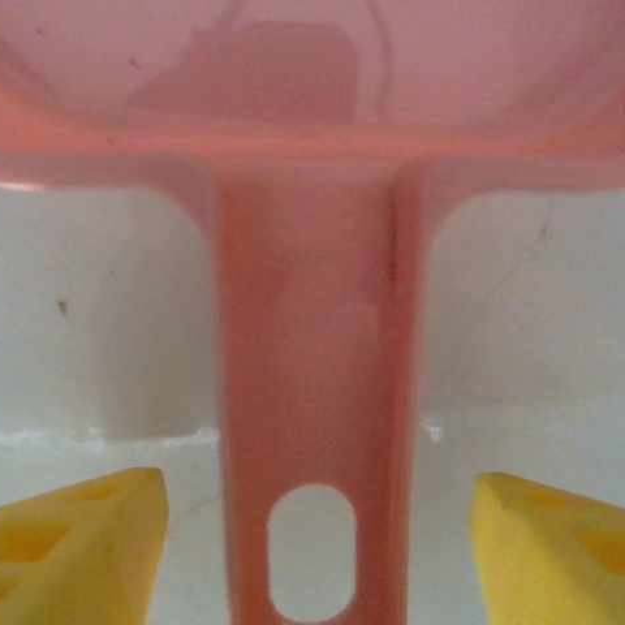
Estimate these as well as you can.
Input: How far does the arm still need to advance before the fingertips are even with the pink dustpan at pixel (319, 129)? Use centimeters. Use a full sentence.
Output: The forward distance from the fingertips along the gripper's pointing direction to the pink dustpan at pixel (319, 129) is 2.5 centimeters.
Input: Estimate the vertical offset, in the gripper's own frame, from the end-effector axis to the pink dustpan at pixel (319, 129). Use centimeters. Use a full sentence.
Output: The up/down offset of the pink dustpan at pixel (319, 129) from the tool axis, in gripper coordinates, is 6.1 centimeters up.
